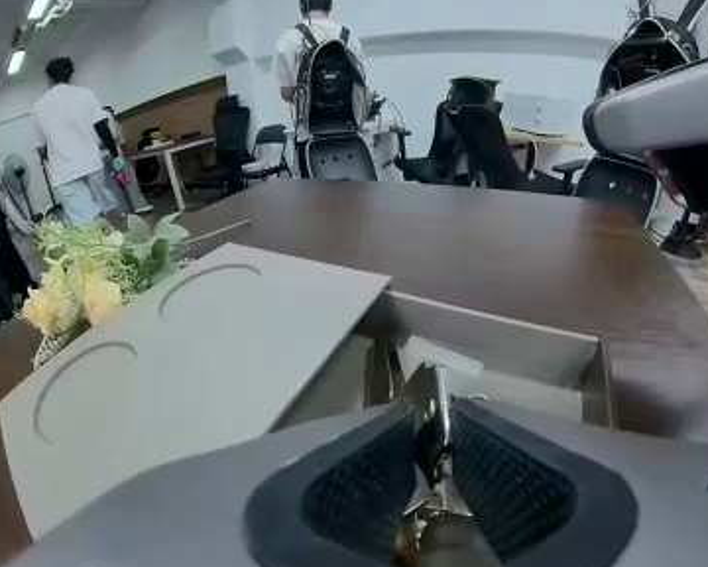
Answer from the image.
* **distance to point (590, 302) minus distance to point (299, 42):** -0.939 metres
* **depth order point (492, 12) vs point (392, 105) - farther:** point (392, 105)
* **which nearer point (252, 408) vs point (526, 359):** point (252, 408)
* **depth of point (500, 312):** 0.234 metres
